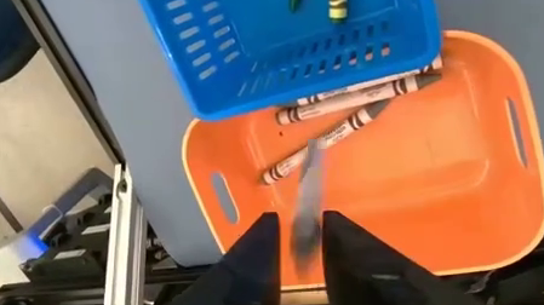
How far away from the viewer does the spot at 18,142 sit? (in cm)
156.4 cm.
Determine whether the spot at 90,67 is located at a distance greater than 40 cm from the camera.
No.
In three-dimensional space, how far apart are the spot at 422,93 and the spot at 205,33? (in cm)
11.5 cm.
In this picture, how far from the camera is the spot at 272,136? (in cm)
24.3 cm.
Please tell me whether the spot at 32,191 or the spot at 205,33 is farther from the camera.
The spot at 32,191.
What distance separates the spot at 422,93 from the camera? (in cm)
20.6 cm.
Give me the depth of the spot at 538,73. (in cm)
18.8 cm.
